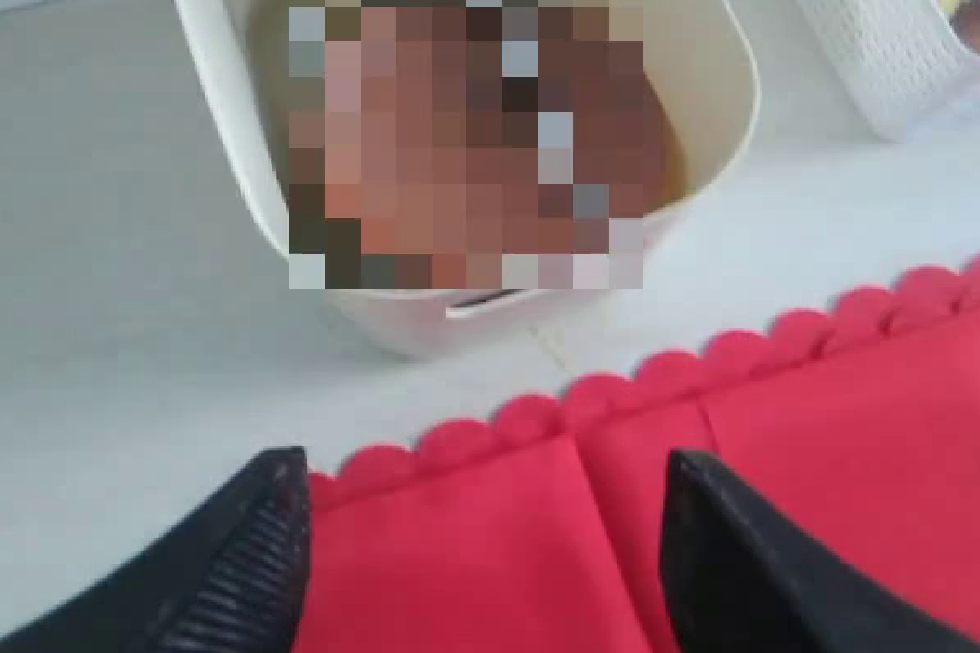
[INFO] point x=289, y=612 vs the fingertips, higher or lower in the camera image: lower
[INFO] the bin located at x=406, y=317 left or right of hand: left
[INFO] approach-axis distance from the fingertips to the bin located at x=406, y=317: 0.15 m
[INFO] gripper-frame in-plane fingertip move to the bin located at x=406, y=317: left by 0.03 m, down by 0.03 m
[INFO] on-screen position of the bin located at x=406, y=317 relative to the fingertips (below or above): above
